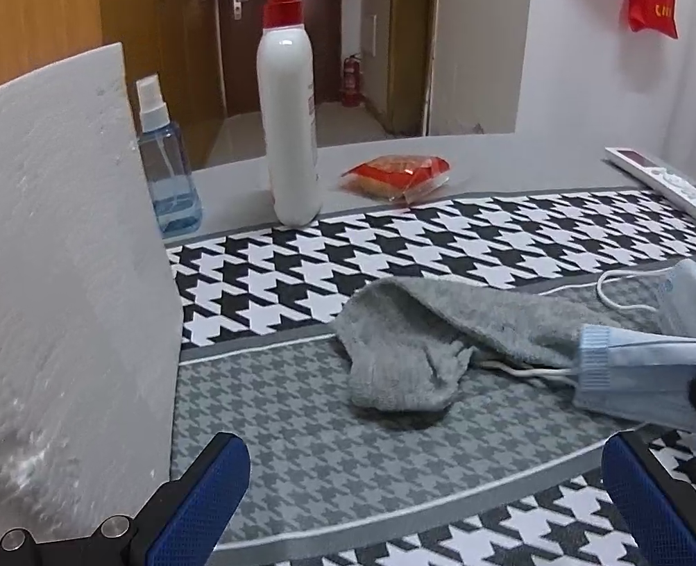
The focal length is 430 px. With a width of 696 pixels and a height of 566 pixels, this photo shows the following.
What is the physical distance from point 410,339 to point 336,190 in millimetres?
204

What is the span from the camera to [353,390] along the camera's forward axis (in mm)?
181

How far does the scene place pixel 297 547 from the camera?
5.43 inches

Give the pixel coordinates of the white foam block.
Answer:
(5,279)

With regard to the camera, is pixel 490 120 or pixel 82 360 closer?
pixel 82 360

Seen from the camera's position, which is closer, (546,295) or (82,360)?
(82,360)

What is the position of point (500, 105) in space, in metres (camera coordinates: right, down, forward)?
(0.509, -0.630, 1.336)

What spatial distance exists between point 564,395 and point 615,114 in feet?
5.041

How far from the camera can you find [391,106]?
269.1cm

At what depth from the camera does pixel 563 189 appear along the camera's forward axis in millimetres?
360

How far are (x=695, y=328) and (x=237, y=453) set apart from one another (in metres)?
0.202

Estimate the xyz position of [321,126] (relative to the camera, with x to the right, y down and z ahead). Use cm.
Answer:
(-22.4, -115.0, 302.1)

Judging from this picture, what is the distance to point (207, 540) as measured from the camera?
3.22 inches

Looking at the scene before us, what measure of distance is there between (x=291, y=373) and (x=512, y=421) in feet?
0.357

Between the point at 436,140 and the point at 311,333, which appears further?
the point at 436,140

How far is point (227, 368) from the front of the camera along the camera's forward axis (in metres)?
0.216

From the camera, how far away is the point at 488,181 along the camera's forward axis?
1.228ft

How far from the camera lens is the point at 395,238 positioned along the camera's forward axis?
0.301 metres
